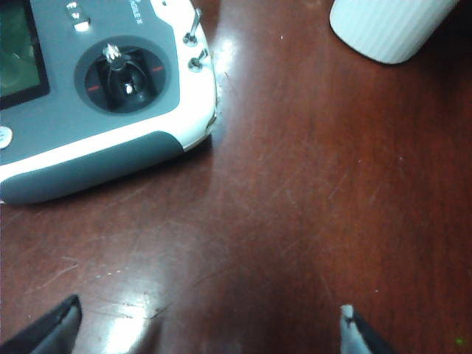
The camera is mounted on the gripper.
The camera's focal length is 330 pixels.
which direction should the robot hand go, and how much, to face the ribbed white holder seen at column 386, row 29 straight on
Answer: Move the gripper 12.1 cm right and 5.3 cm up.
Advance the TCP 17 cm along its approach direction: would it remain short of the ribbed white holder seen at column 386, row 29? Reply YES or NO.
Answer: YES.
